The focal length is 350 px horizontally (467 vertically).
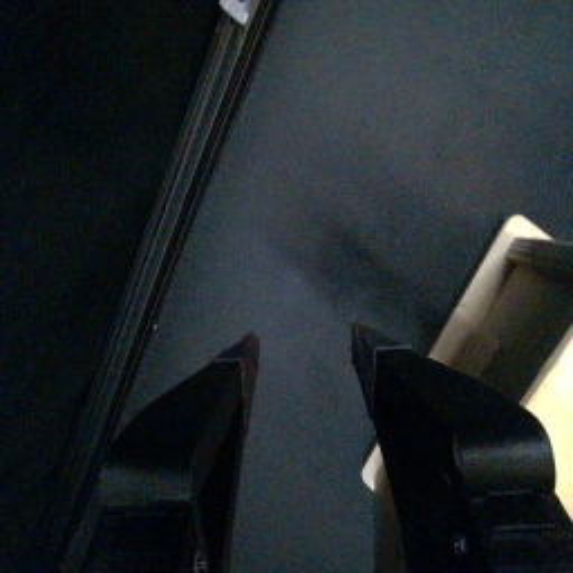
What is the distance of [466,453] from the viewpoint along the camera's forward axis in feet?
0.229

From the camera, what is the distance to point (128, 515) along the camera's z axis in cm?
7.0

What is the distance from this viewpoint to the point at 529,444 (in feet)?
0.229

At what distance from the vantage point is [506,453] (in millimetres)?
69

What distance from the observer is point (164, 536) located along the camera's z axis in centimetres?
7.0

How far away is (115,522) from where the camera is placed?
2.74 inches

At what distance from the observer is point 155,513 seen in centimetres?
7.0

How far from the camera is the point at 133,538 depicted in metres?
0.069

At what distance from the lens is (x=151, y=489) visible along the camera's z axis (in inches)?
2.77
